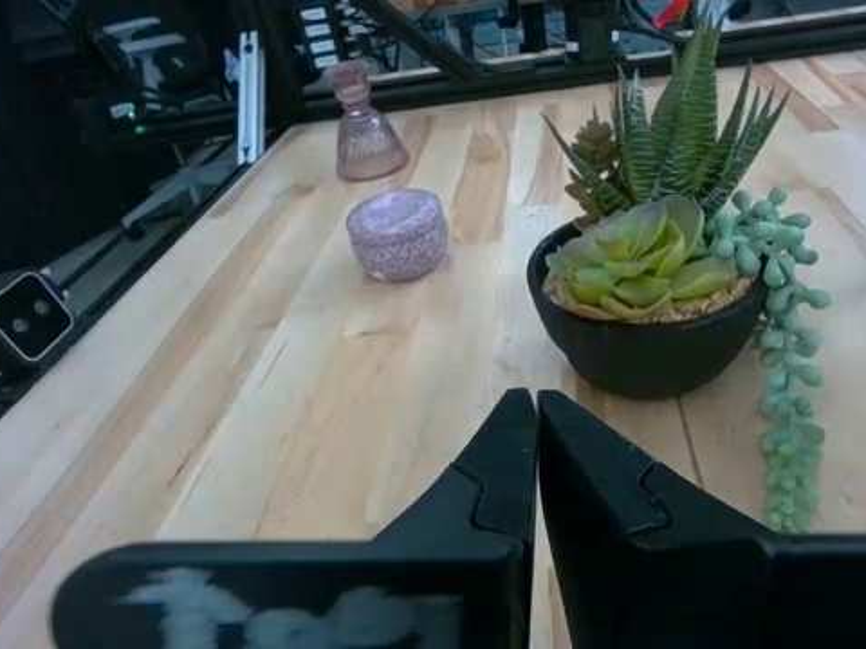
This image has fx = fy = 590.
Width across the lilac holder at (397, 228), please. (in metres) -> roughly 0.059 m
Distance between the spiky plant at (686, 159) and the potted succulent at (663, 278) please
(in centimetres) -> roughly 5.9 cm
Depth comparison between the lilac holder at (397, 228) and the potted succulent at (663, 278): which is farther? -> the lilac holder
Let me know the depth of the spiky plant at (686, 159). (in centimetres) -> roughly 24.4 cm
